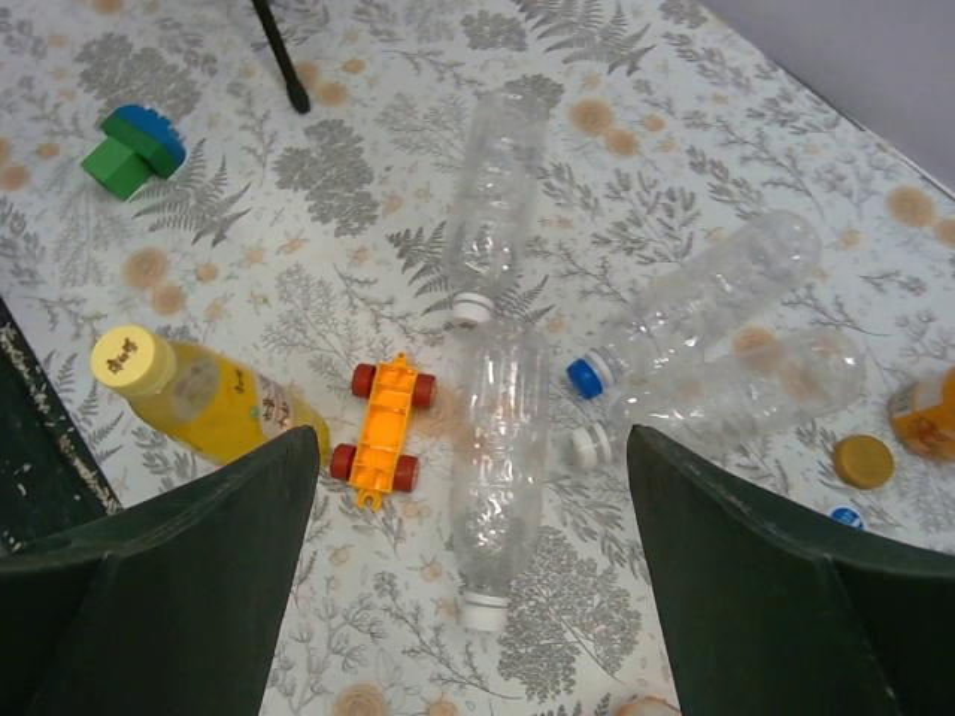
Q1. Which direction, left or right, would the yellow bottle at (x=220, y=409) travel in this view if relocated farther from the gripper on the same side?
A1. left

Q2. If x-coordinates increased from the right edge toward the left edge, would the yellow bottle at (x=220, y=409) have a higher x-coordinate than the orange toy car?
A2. yes

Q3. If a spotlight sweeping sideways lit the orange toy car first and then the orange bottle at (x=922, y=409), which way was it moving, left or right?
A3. right

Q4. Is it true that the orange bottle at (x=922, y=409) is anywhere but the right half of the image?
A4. no

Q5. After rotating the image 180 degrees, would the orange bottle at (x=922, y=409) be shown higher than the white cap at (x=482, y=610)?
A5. no

